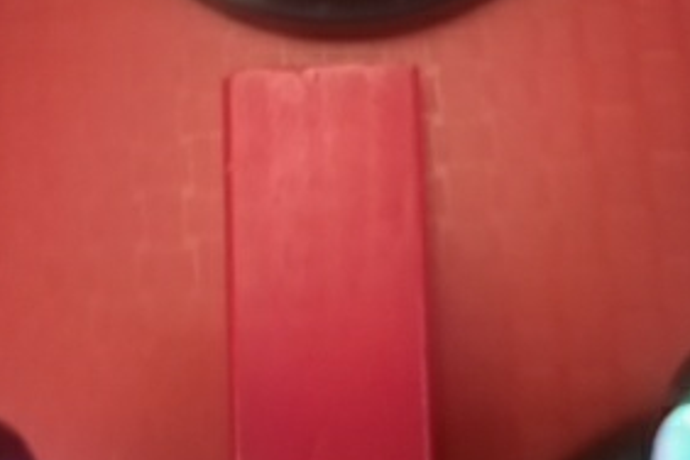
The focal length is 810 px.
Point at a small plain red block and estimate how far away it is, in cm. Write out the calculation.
Location: (326, 292)
Edge pixels: (234, 394), (427, 388)
Span in pixels = sqrt((427 - 234)^2 + (394 - 388)^2) = 193 px
True span ≈ 2.7 cm
Distance = focal length * true span / span in pixels = 810 * 2.7 / 193 = 11.3 cm
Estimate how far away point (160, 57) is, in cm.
13.5
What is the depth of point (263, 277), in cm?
11.7
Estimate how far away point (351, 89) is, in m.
0.12
